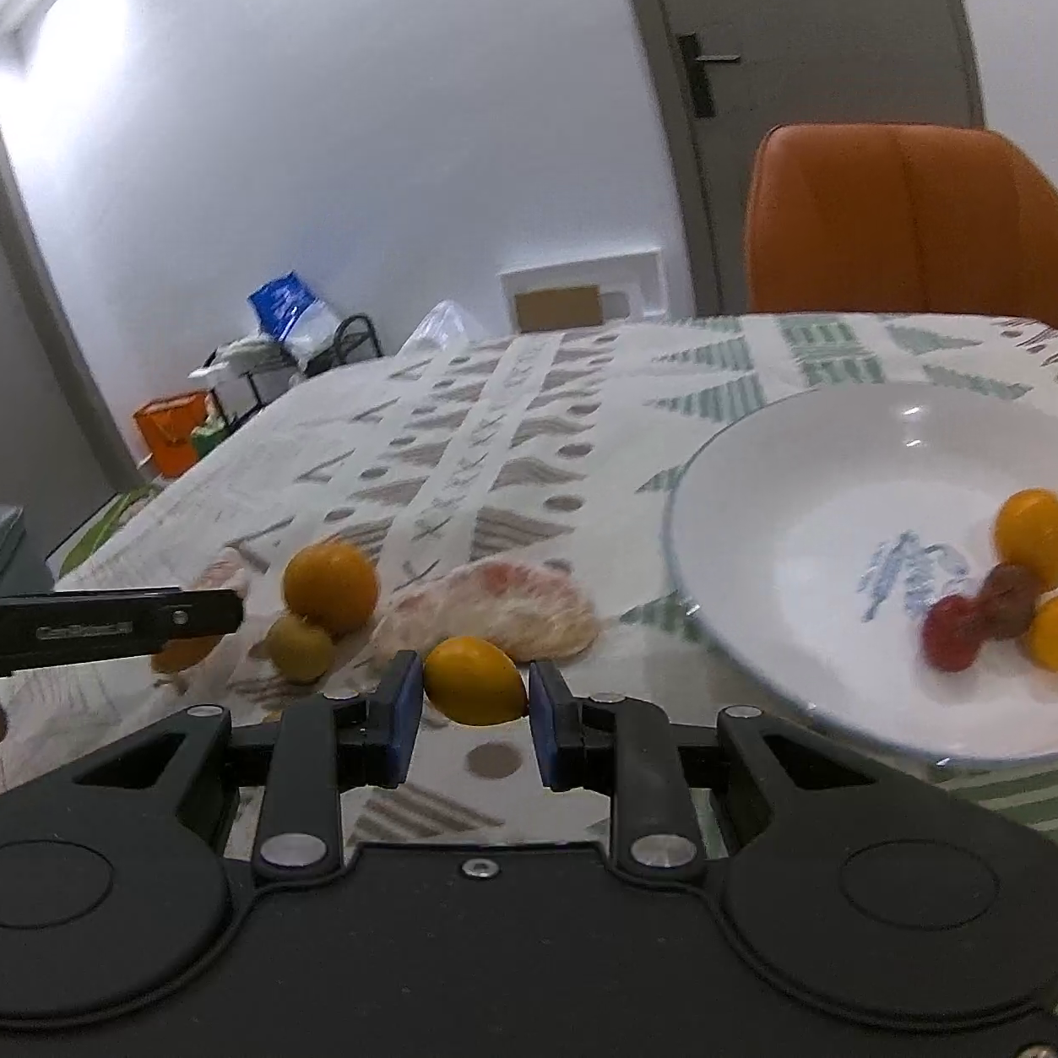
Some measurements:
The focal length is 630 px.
Compared with the greenish round fruit at [300, 649], is the small yellow-orange fruit at [473, 680] on the right or the left in the picture?
(1) left (2) right
(2) right
Is the greenish round fruit at [300, 649] at a smaller or larger distance from the camera than the small yellow-orange fruit at [473, 680]? Pick closer or farther.
(1) closer (2) farther
(2) farther
So the gripper opens to 16 millimetres. Is the greenish round fruit at [300, 649] narrow enough for it?
(1) Yes (2) No
(2) No
